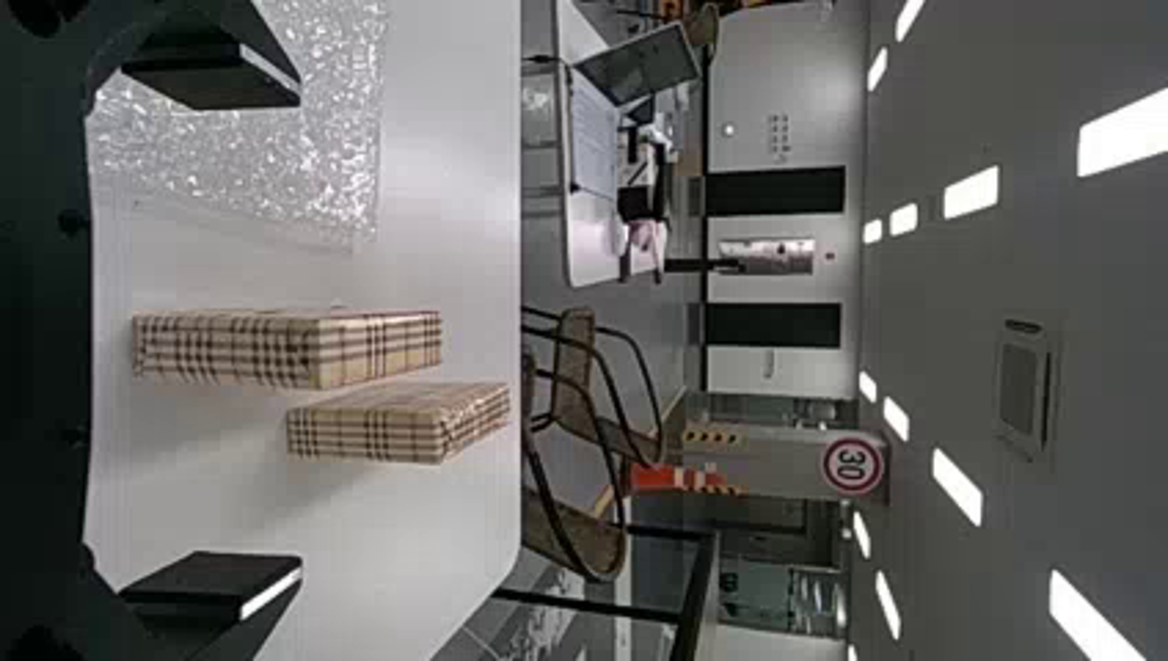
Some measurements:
Prompt: Can I get the width of one of the plaid boxes?
(A) 3.1 centimetres
(B) 4.5 centimetres
Response: (A) 3.1 centimetres

Prompt: What distance separates the plaid boxes from the camera?
(A) 54.1 centimetres
(B) 24.8 centimetres
Response: (B) 24.8 centimetres

